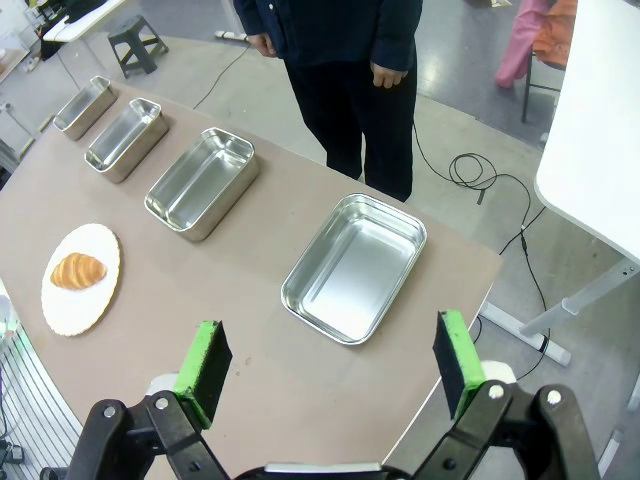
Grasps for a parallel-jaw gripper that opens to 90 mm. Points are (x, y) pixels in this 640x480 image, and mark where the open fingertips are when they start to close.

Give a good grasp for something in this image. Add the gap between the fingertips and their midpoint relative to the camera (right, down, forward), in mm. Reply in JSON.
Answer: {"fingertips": [[393, 257], [424, 286]], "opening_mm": 56, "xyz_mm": [114, 32, 456]}

